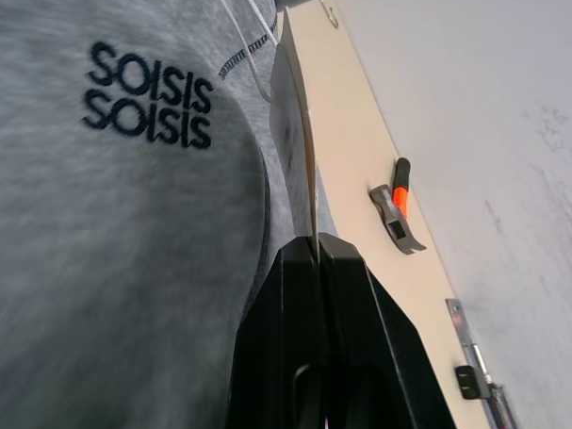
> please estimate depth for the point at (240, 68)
17.7 cm
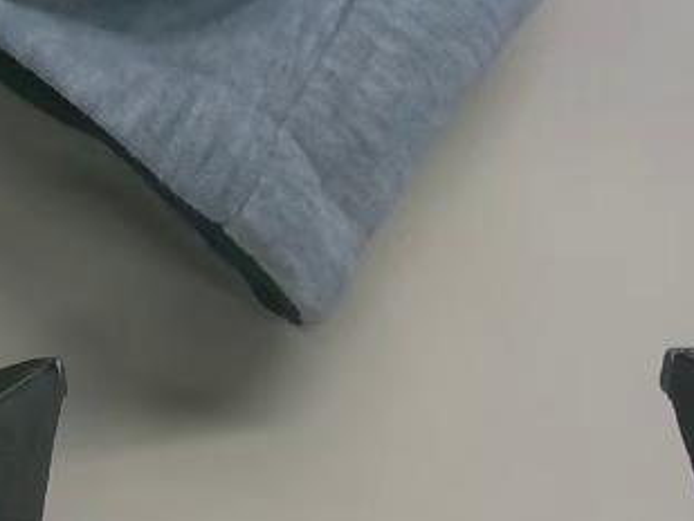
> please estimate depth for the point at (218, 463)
13.8 cm
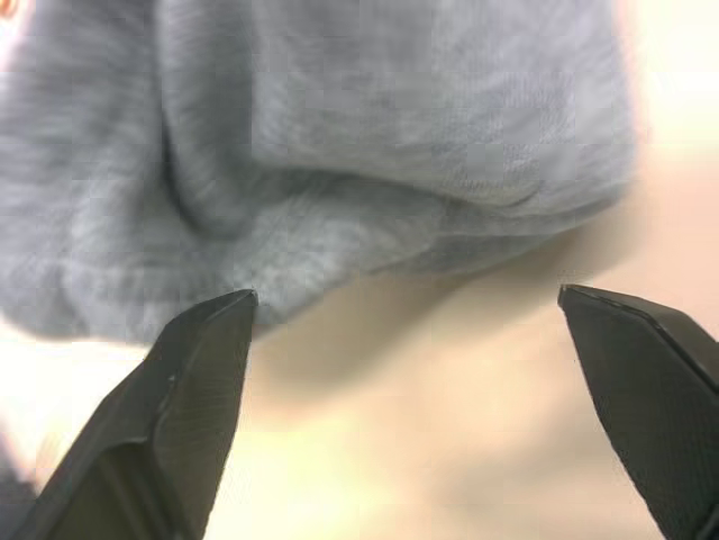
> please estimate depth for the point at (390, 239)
9.9 cm
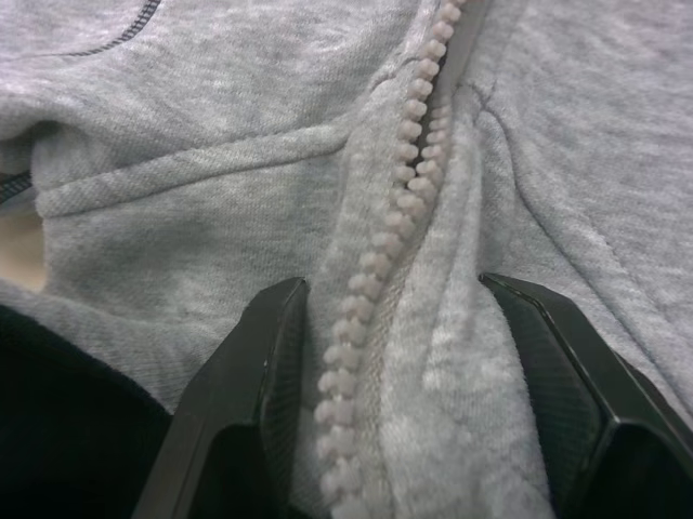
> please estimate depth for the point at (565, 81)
11.5 cm
